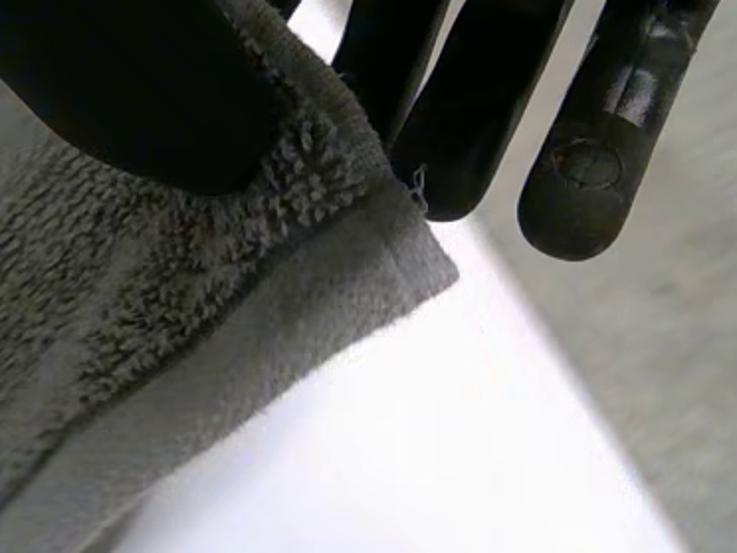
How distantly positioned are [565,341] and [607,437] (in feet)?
0.279

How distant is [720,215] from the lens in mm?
590

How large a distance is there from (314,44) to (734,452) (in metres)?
0.466

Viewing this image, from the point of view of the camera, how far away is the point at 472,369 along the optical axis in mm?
581

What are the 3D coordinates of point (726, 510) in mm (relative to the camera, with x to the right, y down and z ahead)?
(287, 187, 650)

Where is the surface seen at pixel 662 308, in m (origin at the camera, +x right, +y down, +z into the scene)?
(0.231, 0.024, 0.628)

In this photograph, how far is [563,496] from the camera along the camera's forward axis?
1.948ft

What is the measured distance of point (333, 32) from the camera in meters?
0.664

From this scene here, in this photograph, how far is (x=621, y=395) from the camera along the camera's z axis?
2.178ft

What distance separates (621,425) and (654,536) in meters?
0.089

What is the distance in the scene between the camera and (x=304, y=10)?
0.646 m

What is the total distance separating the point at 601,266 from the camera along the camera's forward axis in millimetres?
642

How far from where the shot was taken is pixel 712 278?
1.984ft

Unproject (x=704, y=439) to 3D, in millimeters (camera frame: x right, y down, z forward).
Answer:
(267, 129, 642)

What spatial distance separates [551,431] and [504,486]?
0.273 ft

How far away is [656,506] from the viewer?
672 millimetres
